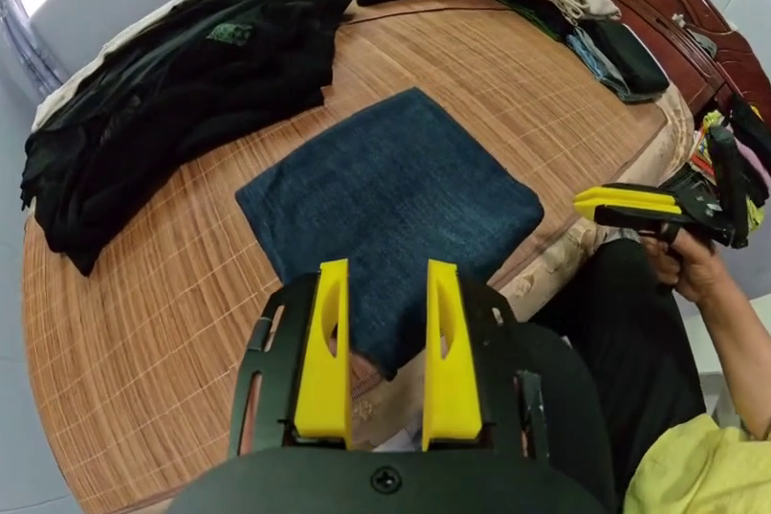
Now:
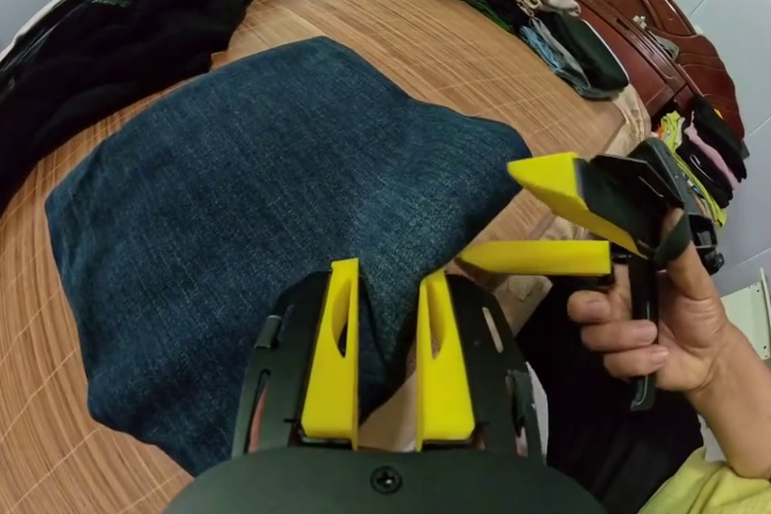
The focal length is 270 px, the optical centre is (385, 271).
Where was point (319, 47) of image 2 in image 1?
[415, 98]
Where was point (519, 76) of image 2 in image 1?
[564, 91]
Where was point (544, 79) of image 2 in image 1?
[587, 90]
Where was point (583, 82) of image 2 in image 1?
[624, 89]
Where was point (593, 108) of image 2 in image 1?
[634, 114]
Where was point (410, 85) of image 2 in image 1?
[474, 114]
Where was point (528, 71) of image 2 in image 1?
[572, 84]
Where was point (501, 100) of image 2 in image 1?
[546, 119]
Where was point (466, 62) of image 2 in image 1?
[518, 85]
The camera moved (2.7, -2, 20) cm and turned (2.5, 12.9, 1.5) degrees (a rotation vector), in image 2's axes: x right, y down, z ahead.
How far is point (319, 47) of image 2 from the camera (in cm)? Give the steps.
In image 1: (415, 98)
Lens distortion: too large to triangulate
Estimated depth ≈ 27.6 cm
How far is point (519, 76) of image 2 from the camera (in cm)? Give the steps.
In image 1: (564, 91)
Lens distortion: too large to triangulate
Estimated depth ≈ 58.8 cm
